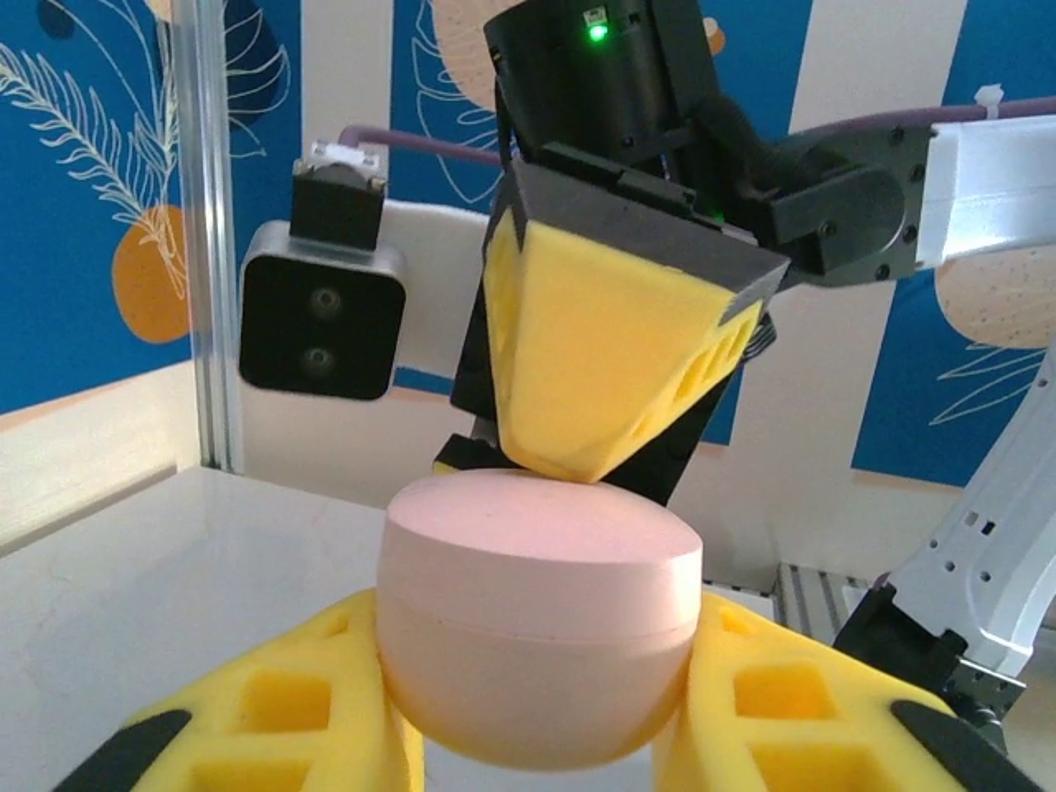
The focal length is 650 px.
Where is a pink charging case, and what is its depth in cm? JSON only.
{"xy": [540, 598], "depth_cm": 6.6}
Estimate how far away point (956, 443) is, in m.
0.64
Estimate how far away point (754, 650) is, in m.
0.07
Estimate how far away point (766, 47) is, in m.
0.60
